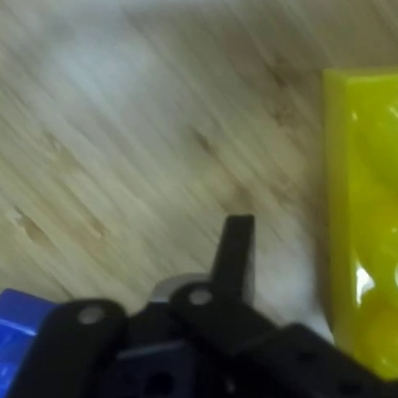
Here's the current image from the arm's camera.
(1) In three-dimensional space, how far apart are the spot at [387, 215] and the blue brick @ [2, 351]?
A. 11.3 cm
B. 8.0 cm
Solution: A. 11.3 cm
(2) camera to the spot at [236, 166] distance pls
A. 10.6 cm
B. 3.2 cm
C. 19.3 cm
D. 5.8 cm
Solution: C. 19.3 cm
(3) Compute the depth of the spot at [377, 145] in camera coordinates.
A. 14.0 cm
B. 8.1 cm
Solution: A. 14.0 cm
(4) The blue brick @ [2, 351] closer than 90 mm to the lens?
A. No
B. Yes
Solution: A. No
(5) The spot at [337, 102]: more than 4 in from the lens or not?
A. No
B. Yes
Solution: B. Yes
